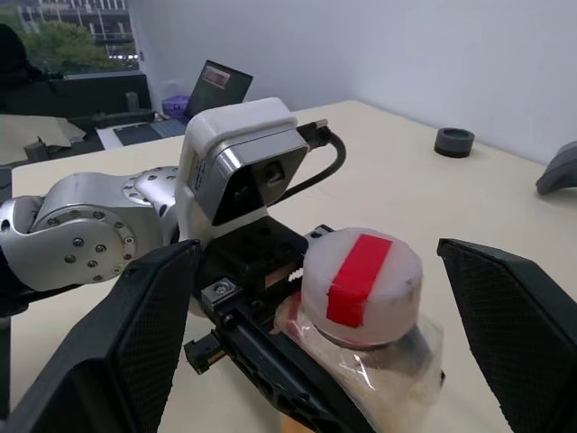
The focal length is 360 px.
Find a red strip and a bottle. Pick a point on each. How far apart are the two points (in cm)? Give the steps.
Red strip: pixel (352, 286), depth ≈ 10.3 cm
Bottle: pixel (353, 317), depth ≈ 10.4 cm
Difference across the image ≈ 0.9 cm
Depth difference = 10.4 - 10.3 = 0.1 cm
Straight-line distance = √(difference across the image² + depth difference²) = √(0.9² + 0.1²) = 0.9 cm
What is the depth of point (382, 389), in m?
0.107
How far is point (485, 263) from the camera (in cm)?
8.1
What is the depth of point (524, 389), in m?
0.068
